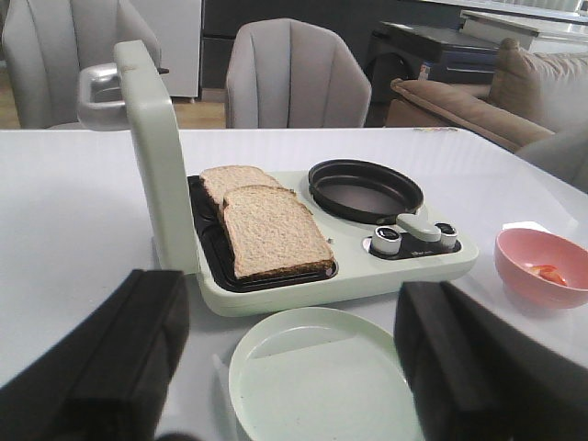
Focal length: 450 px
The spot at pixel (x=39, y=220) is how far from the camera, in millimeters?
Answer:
594 mm
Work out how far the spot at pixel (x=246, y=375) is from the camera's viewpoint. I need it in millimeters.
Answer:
417 mm
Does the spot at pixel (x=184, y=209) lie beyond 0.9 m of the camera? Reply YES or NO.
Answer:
NO
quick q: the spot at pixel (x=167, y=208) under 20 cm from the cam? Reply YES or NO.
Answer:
NO
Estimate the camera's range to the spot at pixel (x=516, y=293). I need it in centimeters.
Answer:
56.0 cm
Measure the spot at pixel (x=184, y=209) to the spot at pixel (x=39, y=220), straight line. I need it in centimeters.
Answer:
33.7 cm
